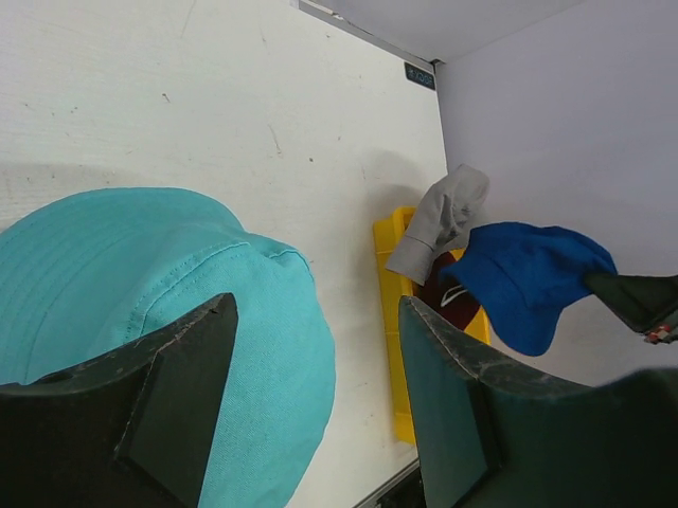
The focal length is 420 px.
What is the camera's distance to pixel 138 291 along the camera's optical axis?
18.5 cm

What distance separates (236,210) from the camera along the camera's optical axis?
481 millimetres

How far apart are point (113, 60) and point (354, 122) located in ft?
1.16

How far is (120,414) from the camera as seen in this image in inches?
2.78

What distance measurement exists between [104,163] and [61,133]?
1.57 inches

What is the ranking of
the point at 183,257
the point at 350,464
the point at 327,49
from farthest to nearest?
1. the point at 327,49
2. the point at 350,464
3. the point at 183,257

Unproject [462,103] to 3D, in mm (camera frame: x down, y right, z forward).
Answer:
(-333, 282, 889)

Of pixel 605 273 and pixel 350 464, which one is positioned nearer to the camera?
pixel 605 273

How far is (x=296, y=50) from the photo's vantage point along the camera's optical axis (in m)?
0.58

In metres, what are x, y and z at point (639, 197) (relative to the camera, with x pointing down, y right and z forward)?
(-0.103, 0.522, 0.697)

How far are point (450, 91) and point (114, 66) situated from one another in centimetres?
71.4

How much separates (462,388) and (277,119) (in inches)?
20.21

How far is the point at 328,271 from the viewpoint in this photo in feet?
1.90

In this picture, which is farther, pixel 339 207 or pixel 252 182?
pixel 339 207

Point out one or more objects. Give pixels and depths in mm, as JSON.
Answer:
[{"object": "teal hat", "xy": [127, 265], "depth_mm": 225}]

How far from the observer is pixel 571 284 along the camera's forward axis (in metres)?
0.48

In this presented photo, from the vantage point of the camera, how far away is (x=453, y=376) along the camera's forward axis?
0.08m

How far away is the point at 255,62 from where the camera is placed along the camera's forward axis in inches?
20.57
